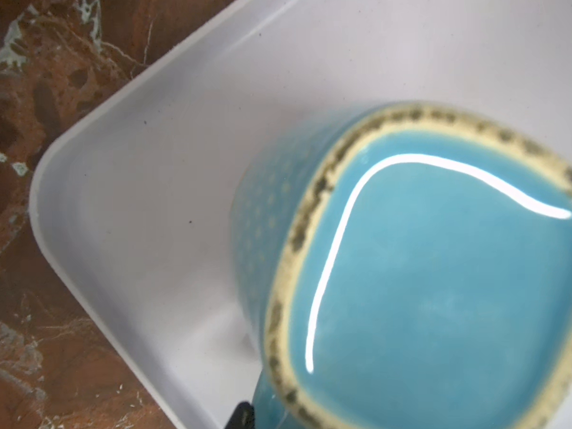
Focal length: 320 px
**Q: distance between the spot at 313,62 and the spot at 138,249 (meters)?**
0.111

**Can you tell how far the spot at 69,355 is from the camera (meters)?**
0.152

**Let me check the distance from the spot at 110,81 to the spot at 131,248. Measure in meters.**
0.069

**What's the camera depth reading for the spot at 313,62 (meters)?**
0.145

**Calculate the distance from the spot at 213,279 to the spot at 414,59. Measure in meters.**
0.130

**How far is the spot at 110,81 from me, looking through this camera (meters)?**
0.147

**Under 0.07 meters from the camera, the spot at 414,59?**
nope

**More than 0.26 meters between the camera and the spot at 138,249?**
nope

